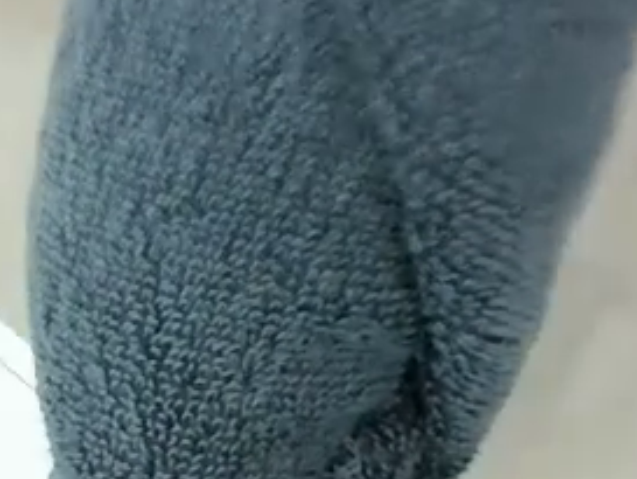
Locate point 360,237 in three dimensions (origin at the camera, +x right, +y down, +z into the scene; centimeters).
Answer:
(0.5, 0.0, 10.9)

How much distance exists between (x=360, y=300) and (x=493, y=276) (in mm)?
20

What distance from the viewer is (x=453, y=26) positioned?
116 millimetres

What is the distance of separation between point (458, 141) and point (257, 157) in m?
0.028

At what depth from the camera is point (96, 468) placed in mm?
105

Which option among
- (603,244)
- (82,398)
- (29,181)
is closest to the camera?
(82,398)

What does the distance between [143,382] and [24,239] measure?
7.25 inches

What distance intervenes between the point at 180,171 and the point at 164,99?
0.034ft

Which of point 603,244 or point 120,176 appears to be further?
point 603,244

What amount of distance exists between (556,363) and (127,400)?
17.6 cm

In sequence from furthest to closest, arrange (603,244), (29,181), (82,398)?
(29,181)
(603,244)
(82,398)

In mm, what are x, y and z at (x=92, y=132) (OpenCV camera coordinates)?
(-30, -15, 111)

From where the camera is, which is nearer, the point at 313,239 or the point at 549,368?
the point at 313,239

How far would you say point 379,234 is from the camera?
11.1cm

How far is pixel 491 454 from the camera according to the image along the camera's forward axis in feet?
0.858

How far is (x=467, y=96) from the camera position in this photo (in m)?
0.116

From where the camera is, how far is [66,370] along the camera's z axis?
0.108 meters

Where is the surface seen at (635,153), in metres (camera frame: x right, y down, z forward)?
(0.091, -0.025, 0.232)

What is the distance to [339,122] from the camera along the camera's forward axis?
0.361 ft

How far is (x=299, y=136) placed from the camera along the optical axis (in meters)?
0.109

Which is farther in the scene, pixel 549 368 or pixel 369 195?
pixel 549 368

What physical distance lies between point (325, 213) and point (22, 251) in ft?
0.630

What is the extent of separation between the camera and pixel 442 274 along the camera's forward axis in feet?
0.370
